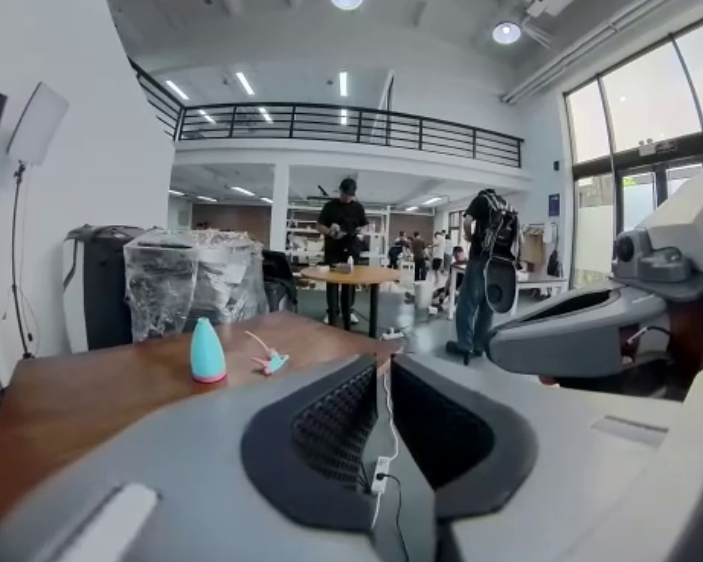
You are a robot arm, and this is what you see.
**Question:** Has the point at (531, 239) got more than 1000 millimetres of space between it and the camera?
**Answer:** yes

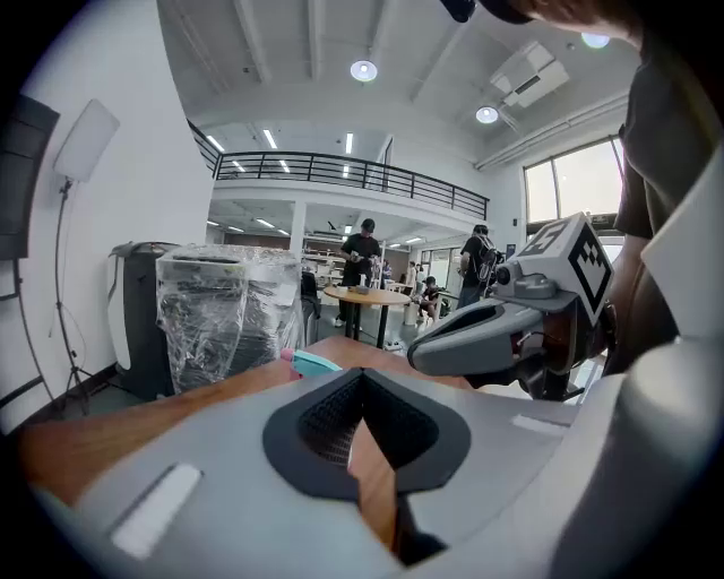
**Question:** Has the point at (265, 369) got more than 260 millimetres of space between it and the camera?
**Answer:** yes

